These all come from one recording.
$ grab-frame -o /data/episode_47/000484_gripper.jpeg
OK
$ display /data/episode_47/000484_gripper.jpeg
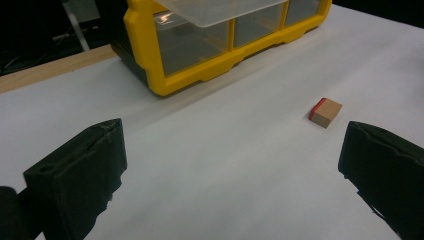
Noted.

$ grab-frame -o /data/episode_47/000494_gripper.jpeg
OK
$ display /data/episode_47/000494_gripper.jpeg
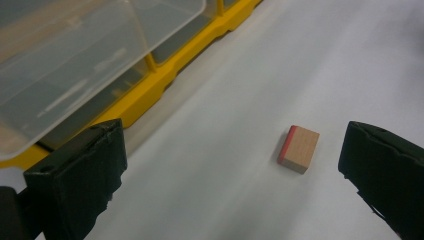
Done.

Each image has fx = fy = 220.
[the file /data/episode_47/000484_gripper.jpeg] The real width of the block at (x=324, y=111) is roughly 25 mm.
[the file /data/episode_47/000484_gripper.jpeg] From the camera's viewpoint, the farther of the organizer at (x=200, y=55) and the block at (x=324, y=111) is the organizer.
